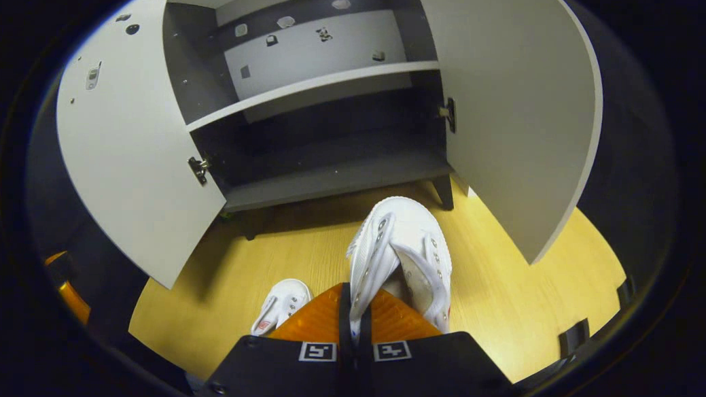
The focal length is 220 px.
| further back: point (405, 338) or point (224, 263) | point (224, 263) |
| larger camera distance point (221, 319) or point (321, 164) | point (321, 164) |
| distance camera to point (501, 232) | 362 mm |
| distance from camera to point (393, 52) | 438 mm |
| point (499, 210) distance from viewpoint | 225 mm |
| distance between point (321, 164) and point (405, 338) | 445 mm |
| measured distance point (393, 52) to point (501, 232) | 555 mm |
